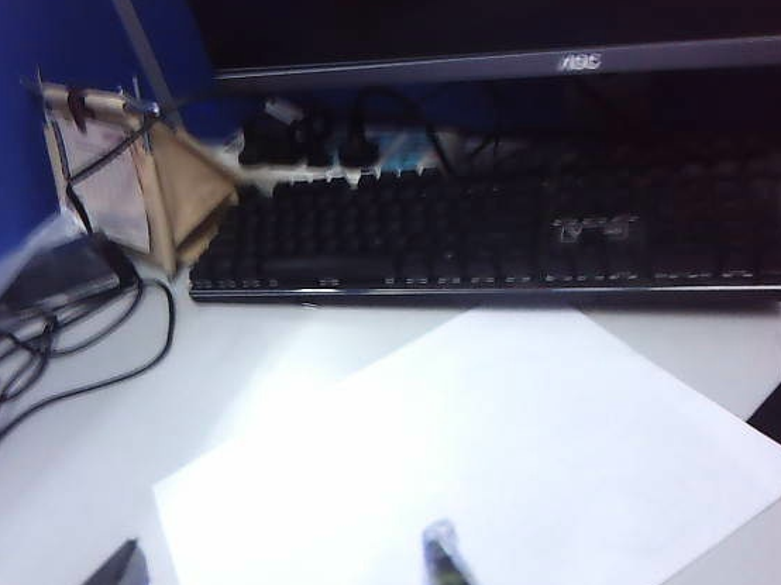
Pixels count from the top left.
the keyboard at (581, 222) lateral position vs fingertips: Right 15.9 centimeters
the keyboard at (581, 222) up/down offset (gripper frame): Down 9.7 centimeters
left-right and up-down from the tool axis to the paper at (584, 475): Right 12.9 centimeters, down 17.0 centimeters
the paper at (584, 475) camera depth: 33.2 centimeters
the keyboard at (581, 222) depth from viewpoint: 42.5 centimeters
